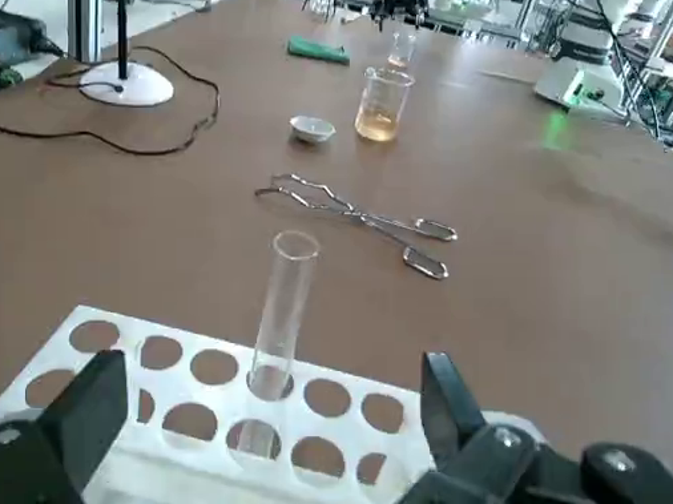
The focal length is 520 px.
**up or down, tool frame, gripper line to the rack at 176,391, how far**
4.9 cm down in the wrist view.

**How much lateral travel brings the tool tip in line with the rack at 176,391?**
I'd say 5.1 cm to the left.

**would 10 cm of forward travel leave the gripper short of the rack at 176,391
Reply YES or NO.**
NO.

